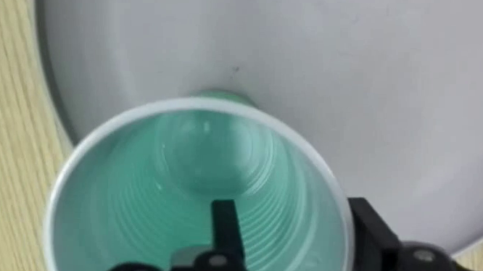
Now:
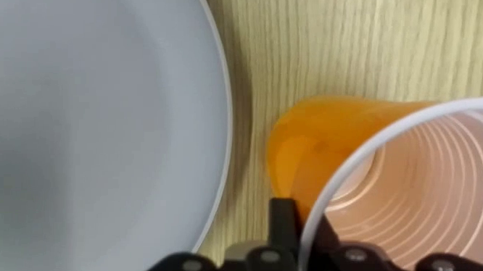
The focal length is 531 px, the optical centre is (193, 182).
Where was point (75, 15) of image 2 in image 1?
out of view
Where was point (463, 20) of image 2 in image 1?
out of view
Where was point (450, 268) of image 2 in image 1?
on the gripper
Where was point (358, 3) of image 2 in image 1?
out of view
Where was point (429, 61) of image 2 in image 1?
out of view
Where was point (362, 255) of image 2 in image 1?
on the gripper
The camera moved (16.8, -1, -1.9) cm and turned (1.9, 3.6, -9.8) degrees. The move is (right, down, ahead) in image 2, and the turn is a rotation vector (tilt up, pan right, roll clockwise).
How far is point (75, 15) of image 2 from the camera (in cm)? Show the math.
Same point in image 1: out of view, so can't triangulate
Estimated depth ≈ 26.4 cm
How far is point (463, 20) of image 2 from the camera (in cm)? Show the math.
Same point in image 1: out of view, so can't triangulate
Estimated depth ≈ 25.6 cm
